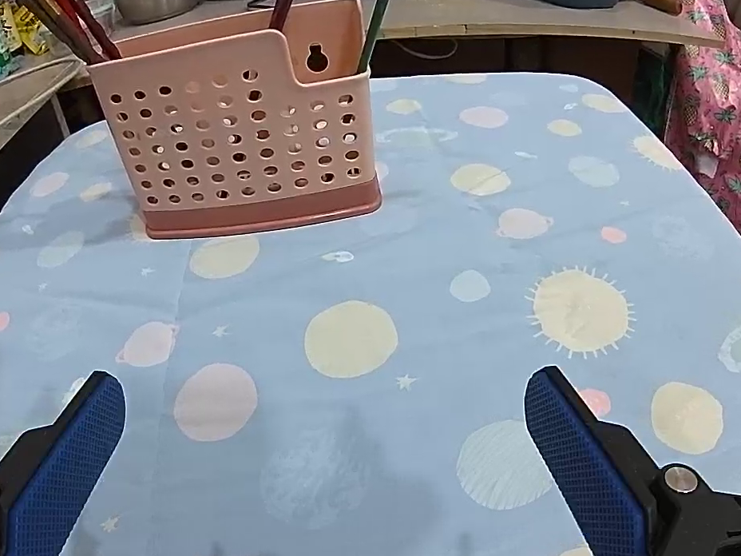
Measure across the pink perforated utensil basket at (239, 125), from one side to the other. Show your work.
True span ≈ 16.0 cm
Opposite edges: (221, 17), (253, 232)
Span in the image = √((253 − 221)² + (232 − 17)²) = 217 px
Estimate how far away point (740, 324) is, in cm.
22.8
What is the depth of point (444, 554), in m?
0.18
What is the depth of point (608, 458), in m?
0.07
